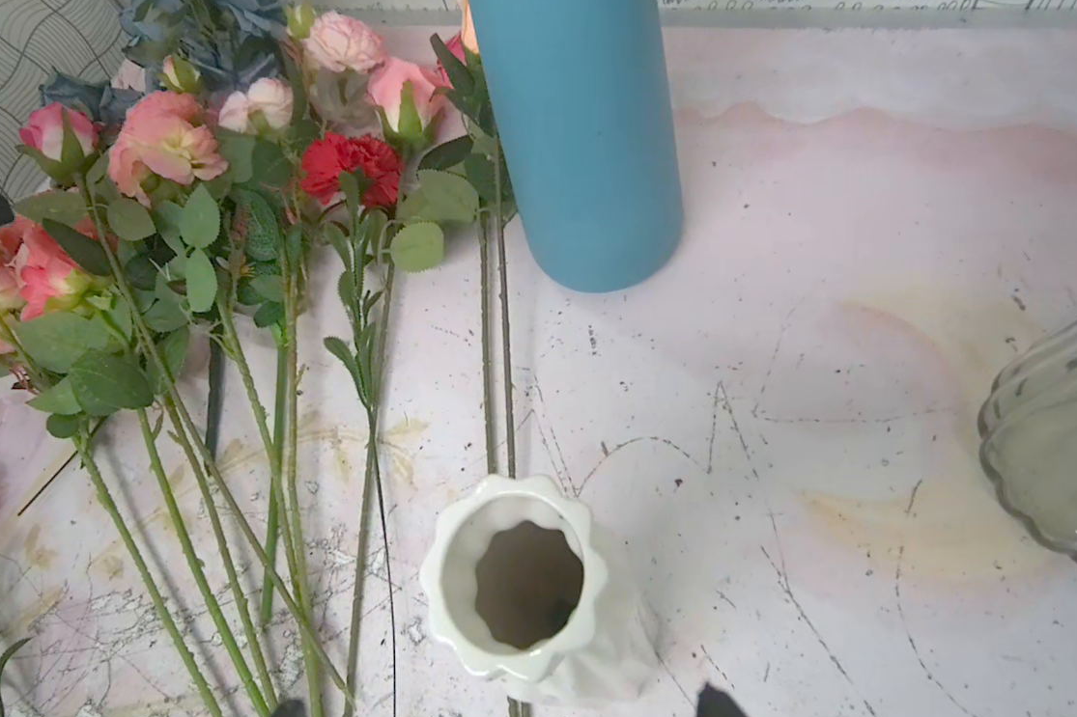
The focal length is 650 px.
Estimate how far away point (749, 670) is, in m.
0.303
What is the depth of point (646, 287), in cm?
40.4
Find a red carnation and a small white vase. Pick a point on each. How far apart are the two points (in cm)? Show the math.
Red carnation: at (332, 154), depth ≈ 44.0 cm
Small white vase: at (577, 649), depth ≈ 16.5 cm
Difference across the image ≈ 23.8 cm
Depth difference = 44.0 − 16.5 = 27.5 cm
Total distance = √(difference across the image² + depth difference²) = √(23.8² + 27.5²) = 36.4 cm
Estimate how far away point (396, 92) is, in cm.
47.3
